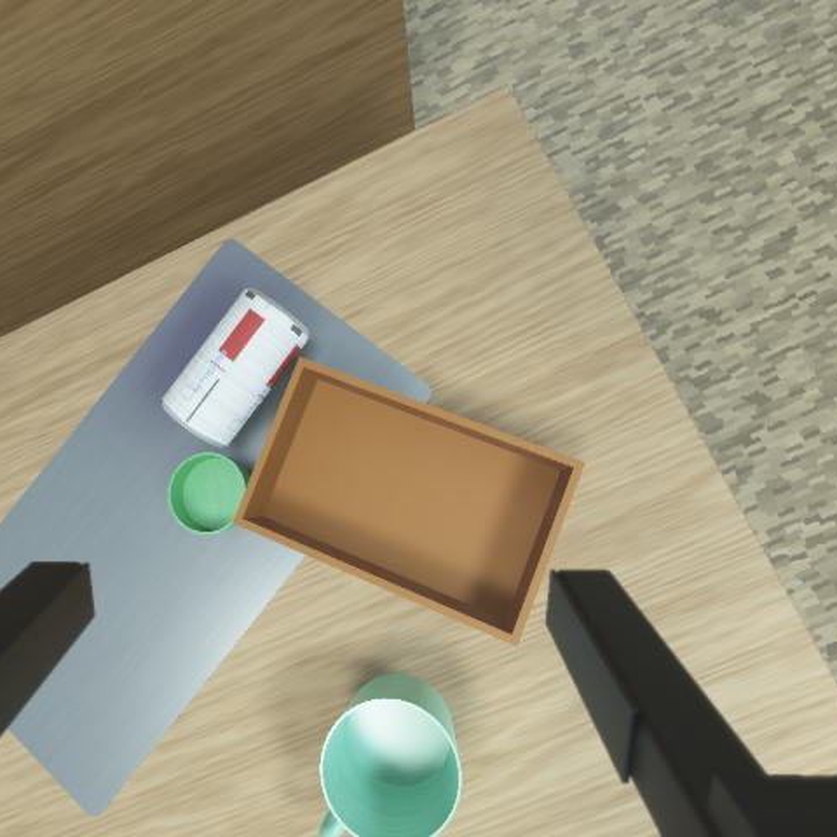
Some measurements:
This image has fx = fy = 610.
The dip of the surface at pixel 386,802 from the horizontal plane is 86°.
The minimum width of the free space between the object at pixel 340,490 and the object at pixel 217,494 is 0.2 in.
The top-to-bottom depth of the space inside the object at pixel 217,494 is 0.9 in.
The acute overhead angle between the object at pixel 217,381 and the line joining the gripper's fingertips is 53°.
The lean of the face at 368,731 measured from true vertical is 90°.
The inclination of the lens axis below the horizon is 82°.
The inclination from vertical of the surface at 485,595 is 90°.
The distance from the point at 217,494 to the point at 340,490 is 4.3 in.
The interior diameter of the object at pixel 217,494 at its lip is 2.5 in.
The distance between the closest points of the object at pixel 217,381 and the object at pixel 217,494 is 0.2 in.
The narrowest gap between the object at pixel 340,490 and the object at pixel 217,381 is 0.5 in.
